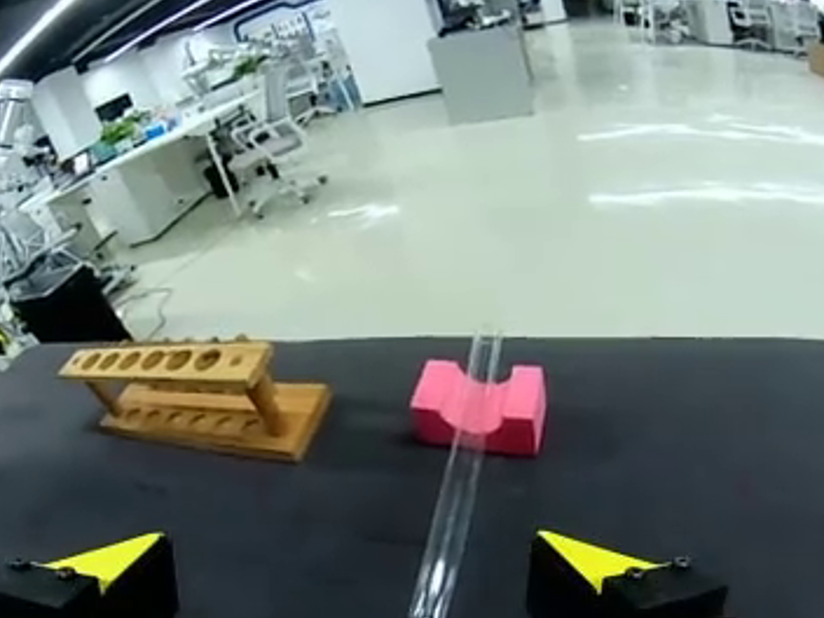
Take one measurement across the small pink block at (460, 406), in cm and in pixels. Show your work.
Real size ≈ 8.3 cm
Endpoints: (410, 404), (543, 411)
Size in pixels = √((543 − 410)² + (411 − 404)²) = 133 px
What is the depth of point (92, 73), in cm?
492.8
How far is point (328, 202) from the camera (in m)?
2.979
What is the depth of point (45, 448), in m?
0.466
